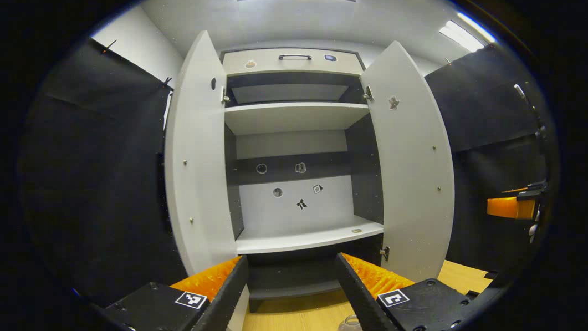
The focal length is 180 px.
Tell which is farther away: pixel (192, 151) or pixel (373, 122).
Pixel (373, 122), by depth.
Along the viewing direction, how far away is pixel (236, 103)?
Its depth is about 65.4 centimetres.
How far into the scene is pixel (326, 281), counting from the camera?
45.4 centimetres or so.
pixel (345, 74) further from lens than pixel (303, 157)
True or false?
false
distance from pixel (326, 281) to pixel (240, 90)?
roughly 81.2 centimetres
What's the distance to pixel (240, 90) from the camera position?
Around 57.7 centimetres.
